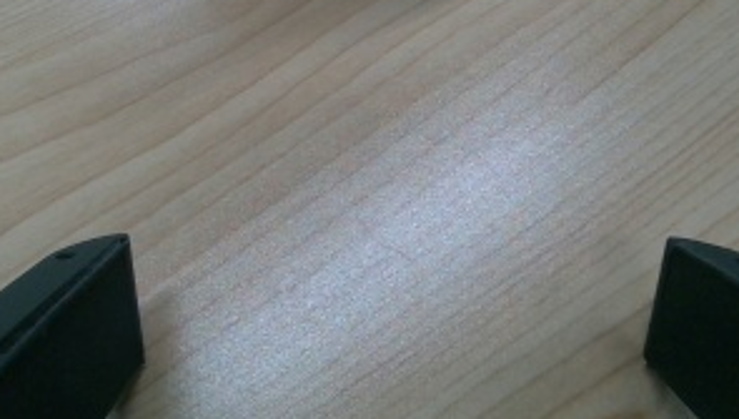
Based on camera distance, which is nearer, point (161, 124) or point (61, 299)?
point (61, 299)

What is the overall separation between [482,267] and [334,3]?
0.08m

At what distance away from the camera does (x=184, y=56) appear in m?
0.13

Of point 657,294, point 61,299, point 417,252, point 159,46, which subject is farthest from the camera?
point 159,46

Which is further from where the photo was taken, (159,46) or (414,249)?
(159,46)

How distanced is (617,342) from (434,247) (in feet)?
0.12

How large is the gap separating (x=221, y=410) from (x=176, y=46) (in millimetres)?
87

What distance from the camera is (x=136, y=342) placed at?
0.09 m

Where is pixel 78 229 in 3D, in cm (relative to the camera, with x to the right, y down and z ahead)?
(-5.9, 0.4, 10.7)

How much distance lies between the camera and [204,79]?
12.6 cm

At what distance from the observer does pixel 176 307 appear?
101 millimetres

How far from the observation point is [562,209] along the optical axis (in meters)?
0.11

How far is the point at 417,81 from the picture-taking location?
12.8cm

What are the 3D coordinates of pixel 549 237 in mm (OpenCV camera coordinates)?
(36, 6, 111)

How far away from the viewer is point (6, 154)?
0.12m

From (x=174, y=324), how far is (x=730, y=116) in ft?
0.42

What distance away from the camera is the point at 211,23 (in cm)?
13.5

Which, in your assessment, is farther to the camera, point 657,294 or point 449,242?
point 449,242

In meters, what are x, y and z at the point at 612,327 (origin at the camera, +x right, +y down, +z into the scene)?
(0.045, 0.022, 0.102)

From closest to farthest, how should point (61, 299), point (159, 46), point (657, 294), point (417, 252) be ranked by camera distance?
1. point (61, 299)
2. point (657, 294)
3. point (417, 252)
4. point (159, 46)

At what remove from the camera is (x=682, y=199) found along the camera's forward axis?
0.380 feet

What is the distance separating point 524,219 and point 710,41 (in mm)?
72

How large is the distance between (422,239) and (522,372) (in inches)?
1.22
